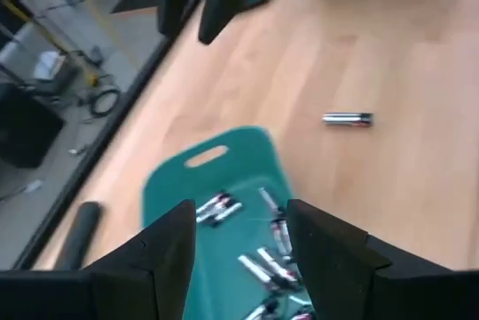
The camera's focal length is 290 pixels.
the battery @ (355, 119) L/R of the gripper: right
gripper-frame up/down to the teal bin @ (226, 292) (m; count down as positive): +0.163
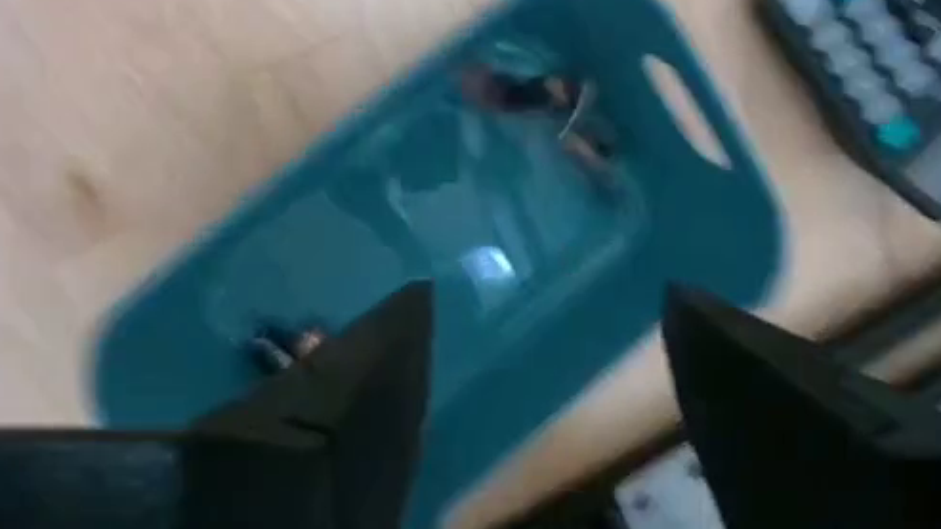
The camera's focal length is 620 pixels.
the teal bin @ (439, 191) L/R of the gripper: left
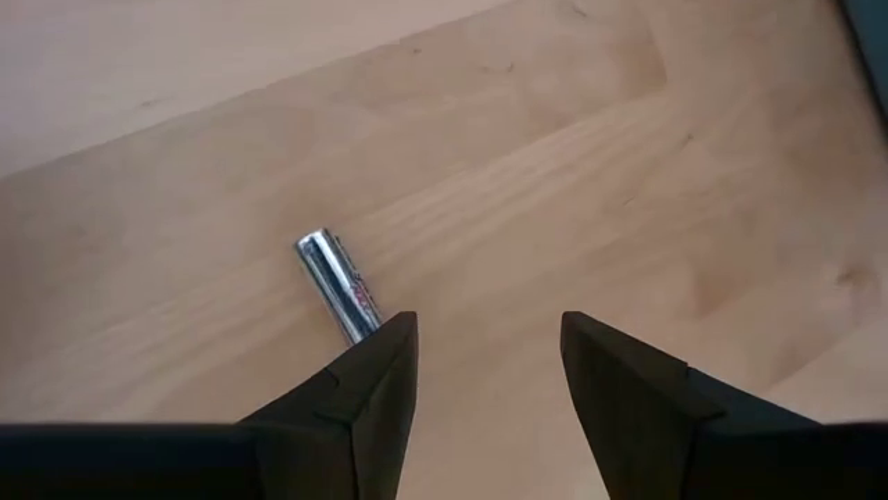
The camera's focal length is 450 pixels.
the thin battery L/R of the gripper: left
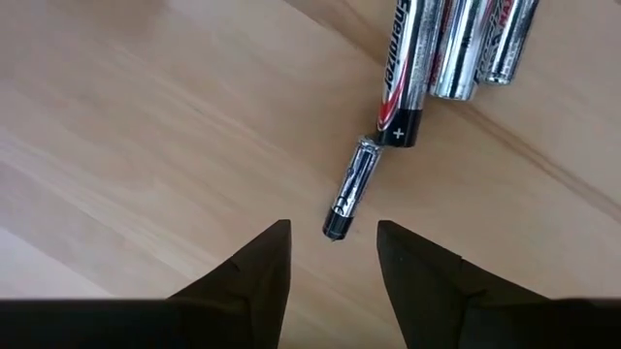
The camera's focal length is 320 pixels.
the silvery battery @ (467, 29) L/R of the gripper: right
